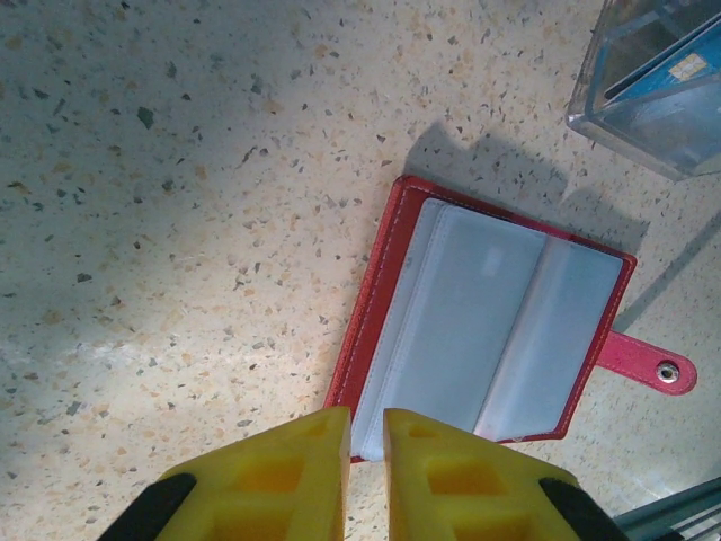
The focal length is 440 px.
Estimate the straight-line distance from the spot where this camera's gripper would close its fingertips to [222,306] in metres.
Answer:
0.055

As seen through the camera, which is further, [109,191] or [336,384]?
[336,384]

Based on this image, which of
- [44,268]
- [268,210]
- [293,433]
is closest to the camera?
[293,433]

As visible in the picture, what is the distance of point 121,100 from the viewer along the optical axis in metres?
0.095

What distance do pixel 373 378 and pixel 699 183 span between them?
225 millimetres

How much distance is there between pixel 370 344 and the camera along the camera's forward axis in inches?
5.67

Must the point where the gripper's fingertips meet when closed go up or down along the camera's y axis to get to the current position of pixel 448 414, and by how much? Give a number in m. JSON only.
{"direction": "down", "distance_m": 0.023}

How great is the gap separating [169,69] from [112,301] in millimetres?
57

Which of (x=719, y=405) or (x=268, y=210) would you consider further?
(x=719, y=405)

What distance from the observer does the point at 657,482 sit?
379 mm

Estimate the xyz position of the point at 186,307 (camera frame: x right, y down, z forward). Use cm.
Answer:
(-4.6, 1.0, 11.7)

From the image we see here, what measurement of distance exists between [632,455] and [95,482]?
35.6cm

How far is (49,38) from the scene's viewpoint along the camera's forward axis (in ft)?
0.281

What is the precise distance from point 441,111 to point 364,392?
0.314 feet

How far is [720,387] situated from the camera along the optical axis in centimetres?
38.4

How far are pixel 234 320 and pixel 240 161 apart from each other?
45 mm

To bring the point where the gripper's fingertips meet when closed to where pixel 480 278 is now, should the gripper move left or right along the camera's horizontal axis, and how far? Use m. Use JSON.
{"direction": "right", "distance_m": 0.042}

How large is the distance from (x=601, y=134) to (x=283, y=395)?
160mm

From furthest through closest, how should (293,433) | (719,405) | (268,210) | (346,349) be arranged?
(719,405), (346,349), (268,210), (293,433)

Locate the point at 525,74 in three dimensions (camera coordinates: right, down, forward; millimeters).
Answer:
(58, -68, 152)

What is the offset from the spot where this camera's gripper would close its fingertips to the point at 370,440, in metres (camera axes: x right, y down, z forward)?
(0.002, 0.026, 0.062)

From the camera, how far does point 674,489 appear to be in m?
0.412

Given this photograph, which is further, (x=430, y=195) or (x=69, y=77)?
(x=430, y=195)

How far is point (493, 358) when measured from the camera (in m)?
0.177

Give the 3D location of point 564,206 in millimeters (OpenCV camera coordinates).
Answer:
(88, -27, 187)

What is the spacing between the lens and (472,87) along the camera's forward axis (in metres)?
0.142

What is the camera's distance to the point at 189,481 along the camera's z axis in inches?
2.43
